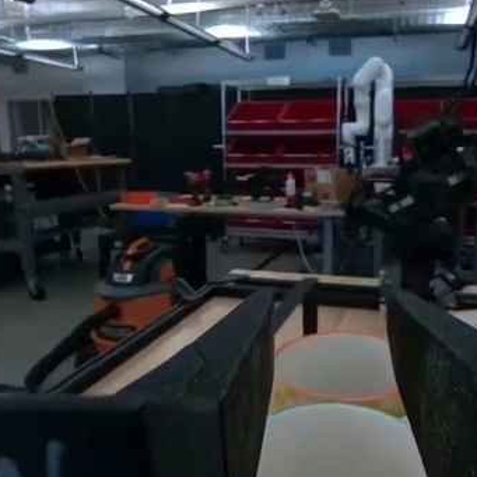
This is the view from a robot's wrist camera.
Question: How far is the large white mug near (337, 442) from the end effector fingertips (metres)?
Answer: 0.128m

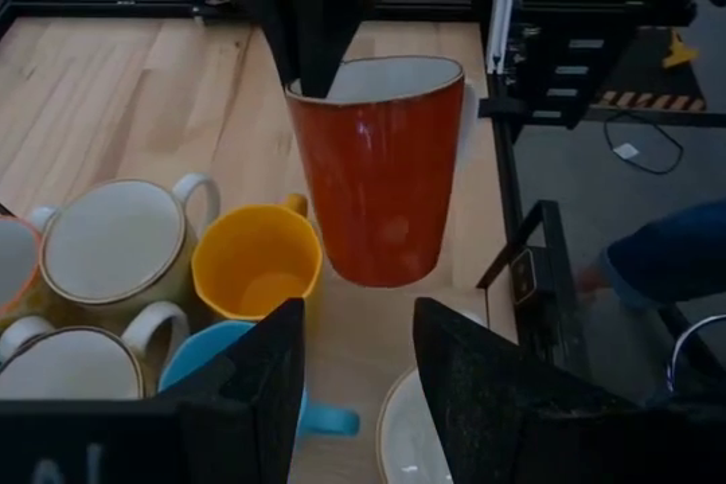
Question: How far is the handle near (192, 180) from the end effector fingertips (metres)?
Answer: 0.245m

